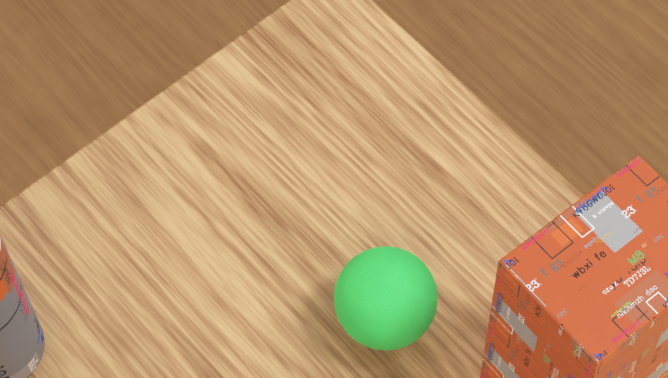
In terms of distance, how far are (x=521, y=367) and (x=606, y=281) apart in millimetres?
87

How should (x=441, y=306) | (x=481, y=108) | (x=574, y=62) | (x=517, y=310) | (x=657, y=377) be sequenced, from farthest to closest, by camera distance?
(x=574, y=62)
(x=481, y=108)
(x=441, y=306)
(x=657, y=377)
(x=517, y=310)

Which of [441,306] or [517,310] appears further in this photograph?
[441,306]

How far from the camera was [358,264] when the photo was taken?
871 mm

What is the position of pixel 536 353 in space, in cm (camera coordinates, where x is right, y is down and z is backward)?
(9.6, 7.8, -77.1)

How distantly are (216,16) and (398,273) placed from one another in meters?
0.973

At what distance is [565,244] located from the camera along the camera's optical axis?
0.742 metres

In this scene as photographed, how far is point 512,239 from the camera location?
933 mm

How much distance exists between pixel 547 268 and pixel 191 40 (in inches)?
42.92

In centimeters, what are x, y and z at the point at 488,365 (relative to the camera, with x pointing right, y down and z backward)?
(8.0, 9.1, -83.9)

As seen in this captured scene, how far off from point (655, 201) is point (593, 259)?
4.3 cm

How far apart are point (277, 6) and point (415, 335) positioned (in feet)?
3.191

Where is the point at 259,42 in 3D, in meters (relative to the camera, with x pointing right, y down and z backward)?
(-0.046, -0.091, -1.002)

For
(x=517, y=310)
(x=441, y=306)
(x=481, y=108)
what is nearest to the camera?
(x=517, y=310)

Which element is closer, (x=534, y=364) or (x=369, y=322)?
(x=534, y=364)

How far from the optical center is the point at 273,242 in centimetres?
93.5

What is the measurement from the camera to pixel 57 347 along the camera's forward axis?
906 millimetres

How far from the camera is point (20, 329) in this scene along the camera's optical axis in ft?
2.796

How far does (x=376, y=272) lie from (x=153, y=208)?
15.7cm

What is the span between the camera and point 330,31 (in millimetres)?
1005

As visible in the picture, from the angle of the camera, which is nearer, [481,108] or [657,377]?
[657,377]

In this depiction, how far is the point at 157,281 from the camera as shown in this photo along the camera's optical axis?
3.034 ft

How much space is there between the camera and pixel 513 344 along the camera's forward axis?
0.789 m
